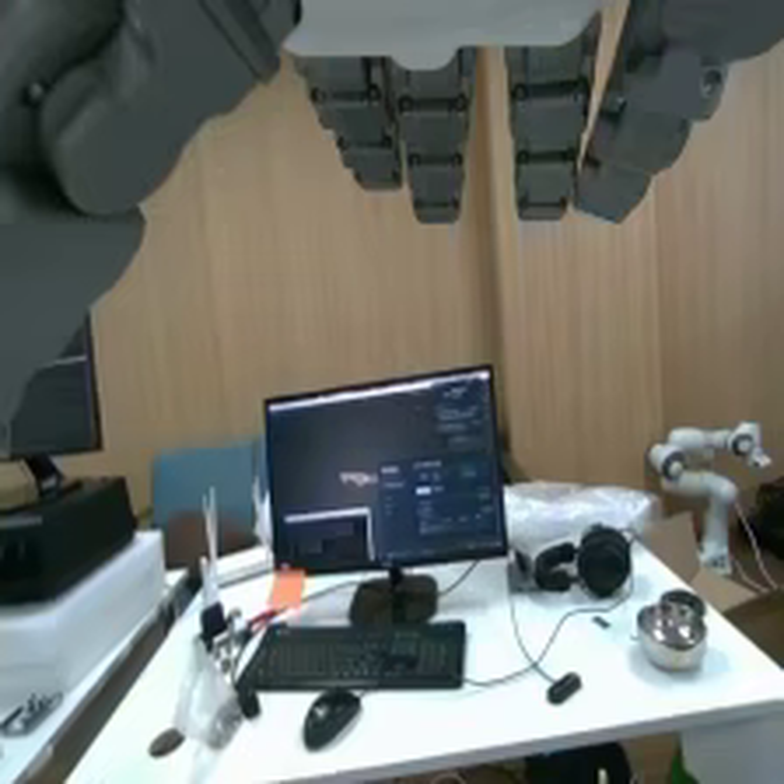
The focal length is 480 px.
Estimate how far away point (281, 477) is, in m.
1.15
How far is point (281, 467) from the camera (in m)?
1.15
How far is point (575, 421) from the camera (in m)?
2.59
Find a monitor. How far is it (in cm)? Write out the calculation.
Location: (393, 477)
Opposite edges: (270, 500), (500, 480)
Span in the image = √((500 − 270)² + (500 − 480)²) = 231 px
Actual span ≈ 54.1 cm
Distance from the camera = focal length × actual span / span in the image = 480 × 54.1 / 231 = 112.4 cm
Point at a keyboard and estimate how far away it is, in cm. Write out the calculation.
Location: (411, 656)
Opposite edges: (253, 656), (463, 656)
Span in the image = 463 − 253 = 210 px
Actual span ≈ 44.1 cm
Distance from the camera = focal length × actual span / span in the image = 480 × 44.1 / 210 = 100.8 cm
